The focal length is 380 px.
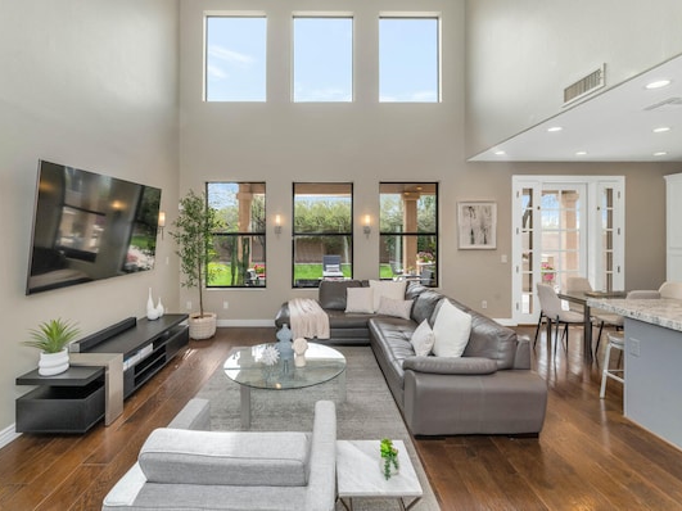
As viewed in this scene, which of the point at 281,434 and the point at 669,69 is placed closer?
the point at 281,434

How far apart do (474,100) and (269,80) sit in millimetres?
3483

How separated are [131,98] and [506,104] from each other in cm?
488

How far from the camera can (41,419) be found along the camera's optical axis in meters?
2.85

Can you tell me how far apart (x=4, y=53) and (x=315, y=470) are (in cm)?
364

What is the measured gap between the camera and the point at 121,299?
14.9 ft

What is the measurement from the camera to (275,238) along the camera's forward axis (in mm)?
6707

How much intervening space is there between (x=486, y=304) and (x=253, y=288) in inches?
163

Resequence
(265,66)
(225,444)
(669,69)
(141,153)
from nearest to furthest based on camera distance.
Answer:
(225,444), (669,69), (141,153), (265,66)

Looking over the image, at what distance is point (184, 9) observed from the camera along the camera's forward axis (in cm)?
649

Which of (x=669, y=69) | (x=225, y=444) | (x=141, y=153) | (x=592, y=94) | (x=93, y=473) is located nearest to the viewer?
(x=225, y=444)

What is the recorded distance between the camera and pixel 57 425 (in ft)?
9.42

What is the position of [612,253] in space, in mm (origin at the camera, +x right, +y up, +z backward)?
(4686, 32, -6898)

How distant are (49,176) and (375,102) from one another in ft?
17.1

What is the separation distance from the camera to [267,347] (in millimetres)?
3579

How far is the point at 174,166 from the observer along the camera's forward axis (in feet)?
20.7

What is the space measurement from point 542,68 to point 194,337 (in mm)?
5785

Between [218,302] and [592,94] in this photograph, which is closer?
[592,94]

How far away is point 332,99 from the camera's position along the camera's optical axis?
266 inches

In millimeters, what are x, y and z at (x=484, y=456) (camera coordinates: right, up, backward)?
(1026, -1444, -2807)

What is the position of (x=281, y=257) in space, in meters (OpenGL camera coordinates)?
(-1.06, -0.04, -6.73)

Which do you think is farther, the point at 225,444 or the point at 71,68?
the point at 71,68

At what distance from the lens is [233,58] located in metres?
6.69
